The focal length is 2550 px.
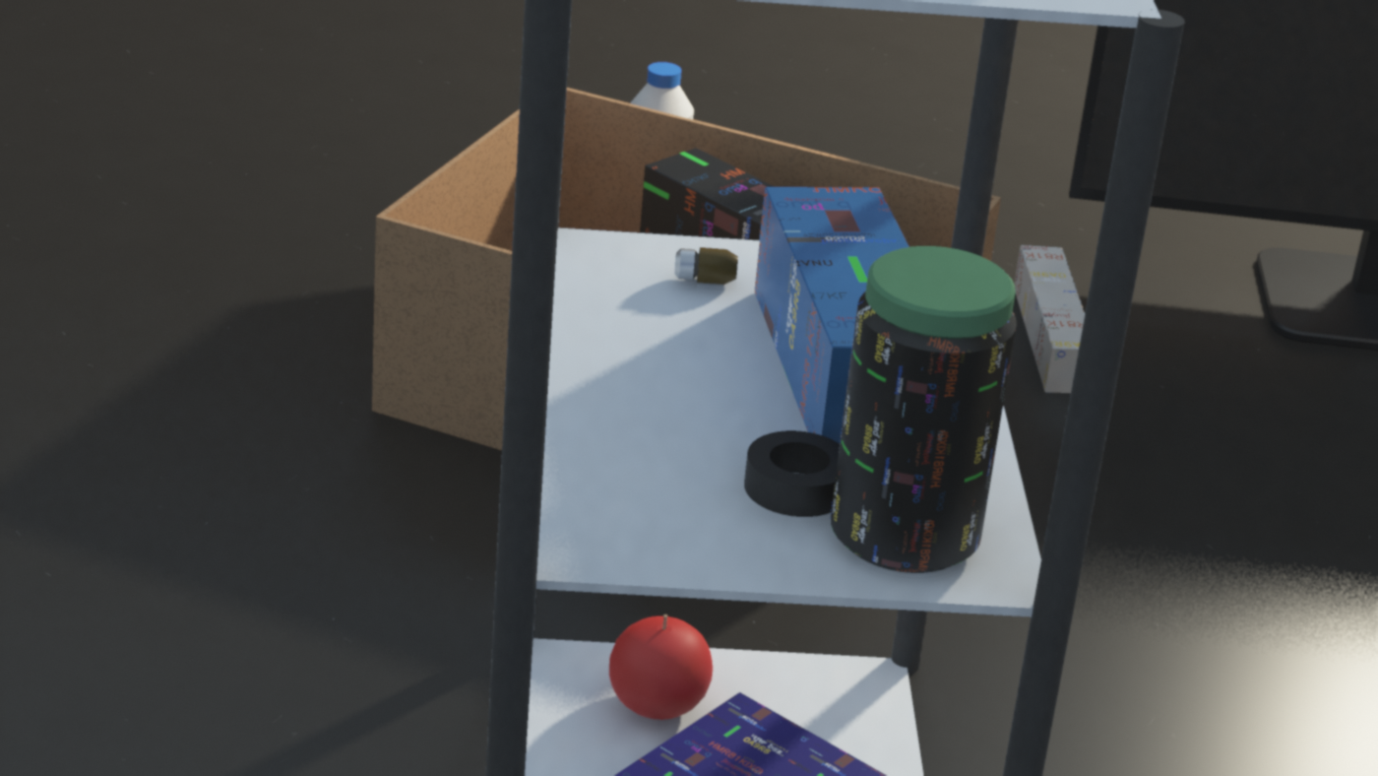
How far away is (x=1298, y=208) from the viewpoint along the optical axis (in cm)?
225.7

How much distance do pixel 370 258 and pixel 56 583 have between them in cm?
54.5

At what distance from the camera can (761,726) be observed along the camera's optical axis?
164.4cm

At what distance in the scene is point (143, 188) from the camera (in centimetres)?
231.3

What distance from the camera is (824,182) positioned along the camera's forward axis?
6.874 feet

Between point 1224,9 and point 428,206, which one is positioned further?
point 1224,9

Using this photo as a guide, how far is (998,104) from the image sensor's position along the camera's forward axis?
5.081ft

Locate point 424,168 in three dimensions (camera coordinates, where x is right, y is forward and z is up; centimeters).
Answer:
(-24.8, 239.6, 20.6)

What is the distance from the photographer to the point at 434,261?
1919 mm

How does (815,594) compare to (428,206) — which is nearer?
(815,594)

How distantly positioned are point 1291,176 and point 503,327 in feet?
2.482

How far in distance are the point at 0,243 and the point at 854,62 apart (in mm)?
947

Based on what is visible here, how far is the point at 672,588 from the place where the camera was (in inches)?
49.69

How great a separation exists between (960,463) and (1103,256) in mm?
143

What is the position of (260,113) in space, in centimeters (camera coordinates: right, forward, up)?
(-41.5, 247.3, 26.6)

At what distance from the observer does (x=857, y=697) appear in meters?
1.723
